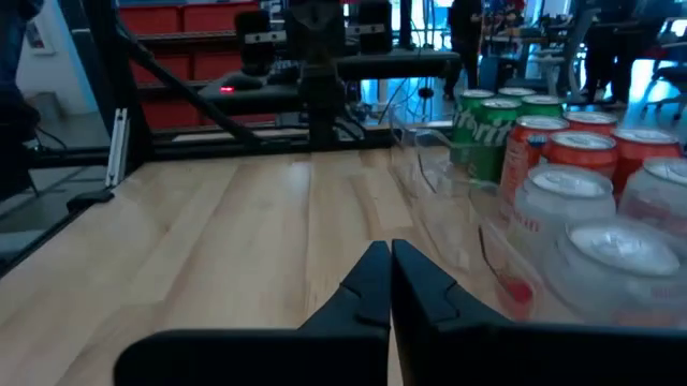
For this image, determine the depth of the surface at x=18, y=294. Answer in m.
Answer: 0.356
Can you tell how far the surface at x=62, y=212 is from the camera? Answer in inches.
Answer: 20.8
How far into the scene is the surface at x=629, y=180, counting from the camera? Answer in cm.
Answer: 28.6
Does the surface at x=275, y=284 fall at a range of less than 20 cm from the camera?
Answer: no
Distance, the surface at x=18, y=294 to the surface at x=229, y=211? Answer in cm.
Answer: 23.6
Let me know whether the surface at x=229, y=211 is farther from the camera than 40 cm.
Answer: yes
